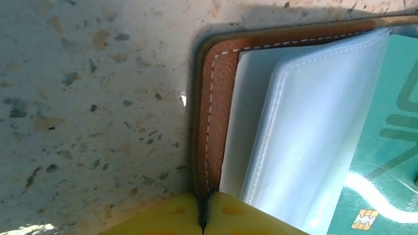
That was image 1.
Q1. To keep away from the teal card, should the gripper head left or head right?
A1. left

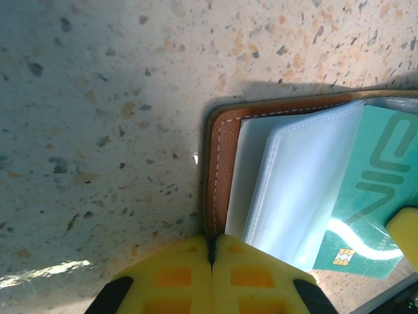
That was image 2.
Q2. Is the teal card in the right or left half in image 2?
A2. right

